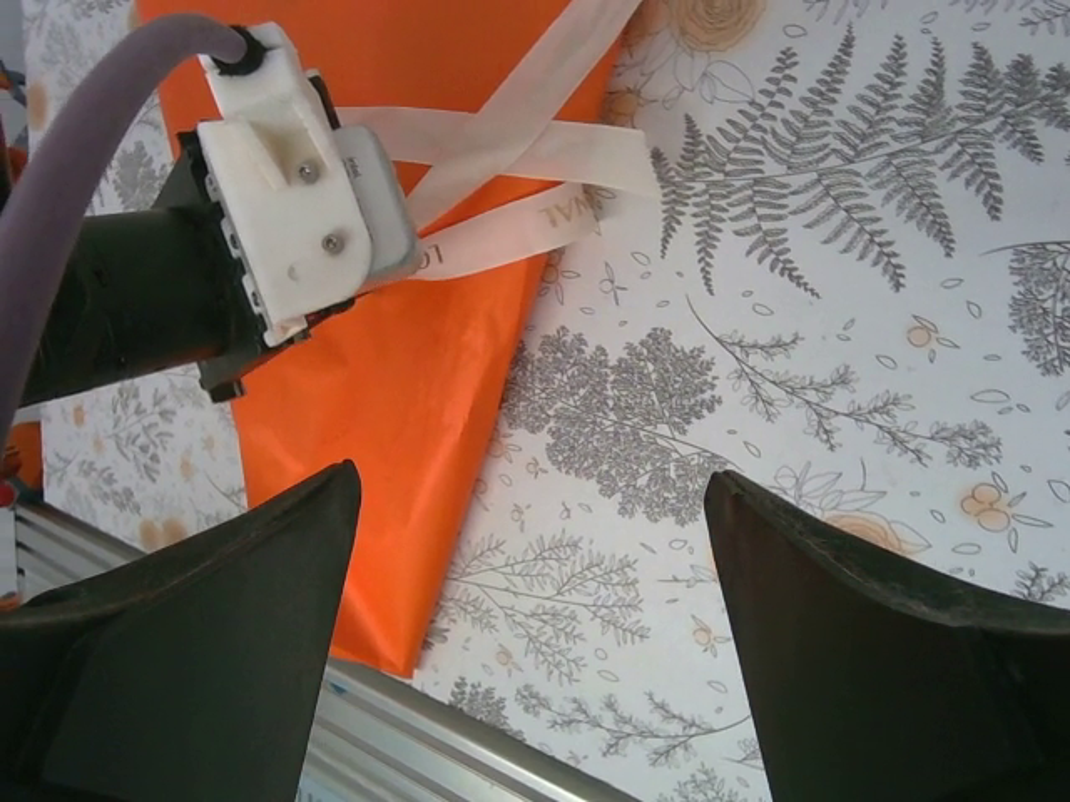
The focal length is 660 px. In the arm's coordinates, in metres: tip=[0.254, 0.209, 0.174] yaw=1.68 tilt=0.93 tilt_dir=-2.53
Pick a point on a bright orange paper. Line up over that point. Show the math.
Bright orange paper: at (395, 383)
Going straight down, the gripper lands at: (736, 417)
Error right in the picture: about -0.162 m
Error up in the picture: about 0.010 m
Picture right, in the arm's axes = (cos(yaw), sin(yaw)) = (cos(1.68), sin(1.68)) = (-0.109, 0.994)
Picture up, in the arm's axes = (-sin(yaw), cos(yaw)) = (-0.994, -0.109)
Move = error right * picture right + error up * picture up = -0.162 * (-0.109, 0.994) + 0.010 * (-0.994, -0.109) = (0.008, -0.162) m
Target = tip + move = (0.254, 0.209) + (0.008, -0.162) = (0.262, 0.047) m
Distance to move = sqrt(0.008^2 + (-0.162)^2) = 0.162 m
Lined up before moving (within 0.02 m)? 0.162 >= 0.02, so no
